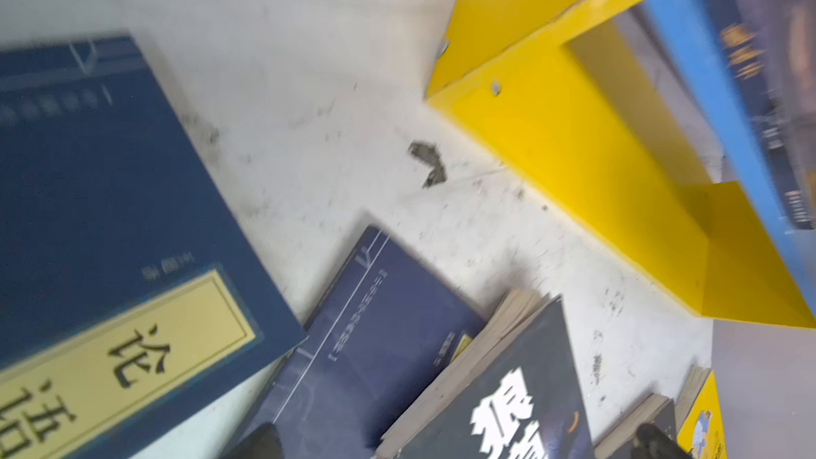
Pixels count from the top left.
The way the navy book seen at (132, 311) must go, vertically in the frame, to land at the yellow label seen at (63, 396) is down.
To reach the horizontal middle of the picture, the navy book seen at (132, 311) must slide right.
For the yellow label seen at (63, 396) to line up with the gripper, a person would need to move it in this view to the right.
